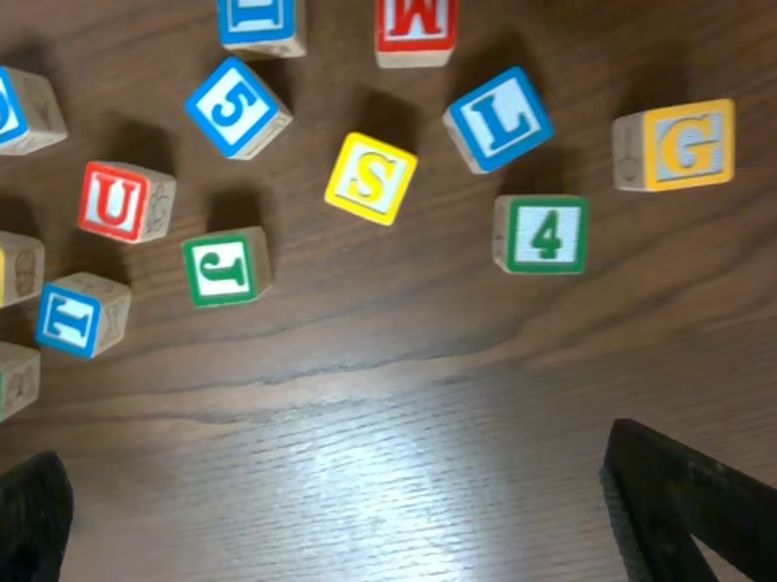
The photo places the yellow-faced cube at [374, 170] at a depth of 8.3 inches.
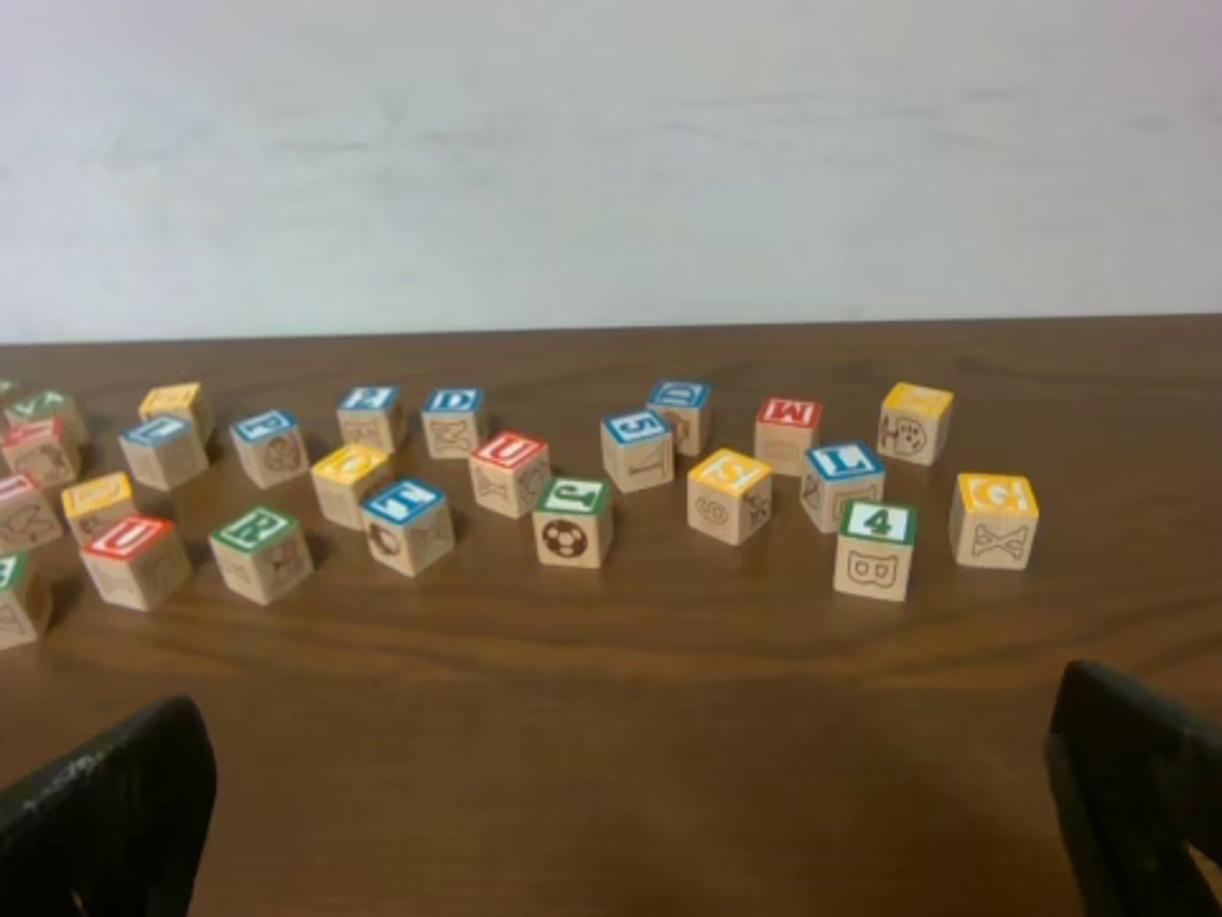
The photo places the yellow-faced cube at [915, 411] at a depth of 17.0 inches.
